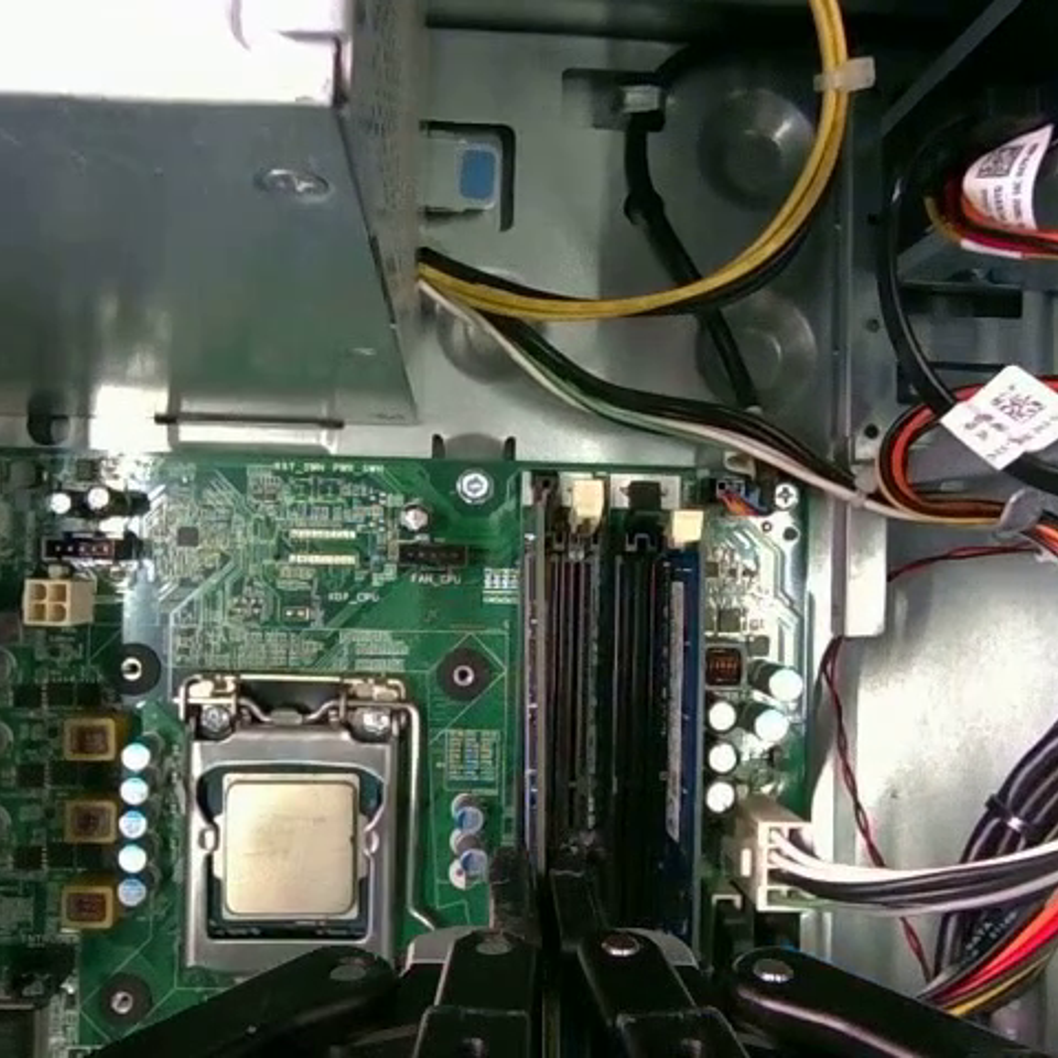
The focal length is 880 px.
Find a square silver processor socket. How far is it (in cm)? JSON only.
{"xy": [292, 827], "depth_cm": 19.2}
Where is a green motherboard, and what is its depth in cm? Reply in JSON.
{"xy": [148, 726], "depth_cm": 19.6}
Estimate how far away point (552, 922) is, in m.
0.13
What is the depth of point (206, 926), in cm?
19.1
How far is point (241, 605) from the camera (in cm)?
19.8
